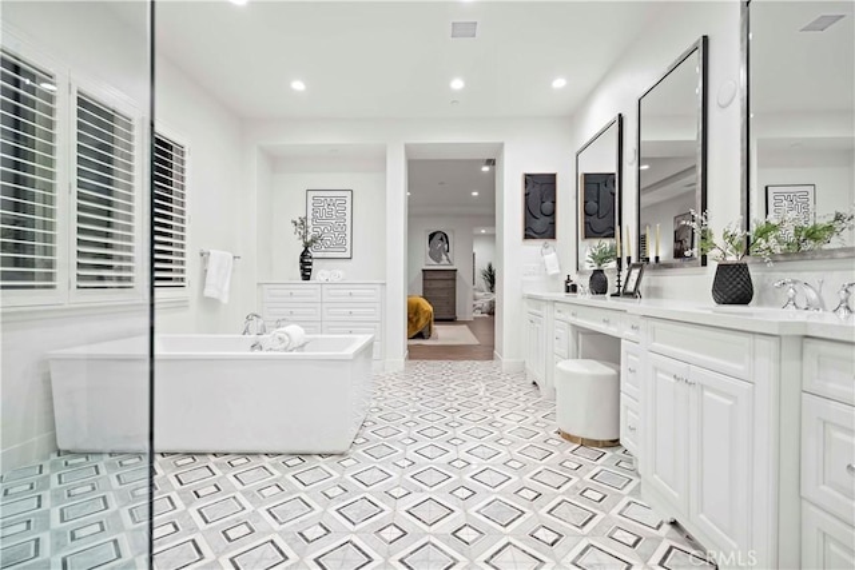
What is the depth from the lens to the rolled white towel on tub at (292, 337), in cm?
263.1
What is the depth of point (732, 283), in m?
1.706
